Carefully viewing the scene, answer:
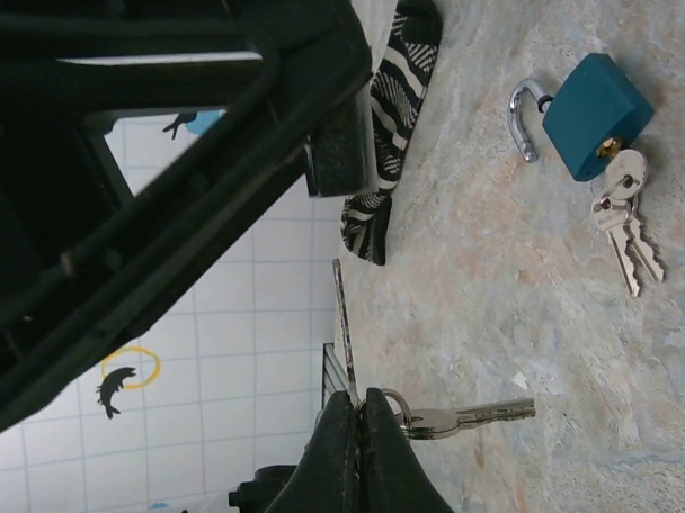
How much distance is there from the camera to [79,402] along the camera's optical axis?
638 millimetres

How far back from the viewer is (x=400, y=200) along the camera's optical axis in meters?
0.400

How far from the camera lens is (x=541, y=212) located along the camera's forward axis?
8.48 inches

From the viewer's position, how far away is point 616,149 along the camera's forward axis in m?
0.164

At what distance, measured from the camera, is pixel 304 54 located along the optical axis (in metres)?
0.063

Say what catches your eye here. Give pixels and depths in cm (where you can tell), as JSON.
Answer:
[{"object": "blue padlock", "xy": [592, 115], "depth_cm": 16.6}, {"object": "little ring", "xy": [396, 407]}, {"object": "stony table", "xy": [513, 320], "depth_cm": 23.9}, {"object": "key", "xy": [341, 320]}]

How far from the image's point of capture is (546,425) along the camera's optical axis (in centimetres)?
21.2

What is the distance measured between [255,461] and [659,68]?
2.449ft

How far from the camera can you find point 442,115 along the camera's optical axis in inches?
12.51

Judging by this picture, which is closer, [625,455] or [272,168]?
[272,168]

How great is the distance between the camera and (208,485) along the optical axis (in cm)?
71.1

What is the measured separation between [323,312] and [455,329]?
16.63 inches

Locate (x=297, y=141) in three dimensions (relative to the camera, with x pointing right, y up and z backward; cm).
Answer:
(-0.7, 1.7, -6.5)

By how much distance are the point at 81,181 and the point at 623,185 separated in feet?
0.571

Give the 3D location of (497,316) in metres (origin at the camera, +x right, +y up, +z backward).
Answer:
(0.089, -0.035, -0.253)

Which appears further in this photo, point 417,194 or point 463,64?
point 417,194

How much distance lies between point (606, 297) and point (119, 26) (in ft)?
0.616

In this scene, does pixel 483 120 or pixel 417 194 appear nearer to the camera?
pixel 483 120
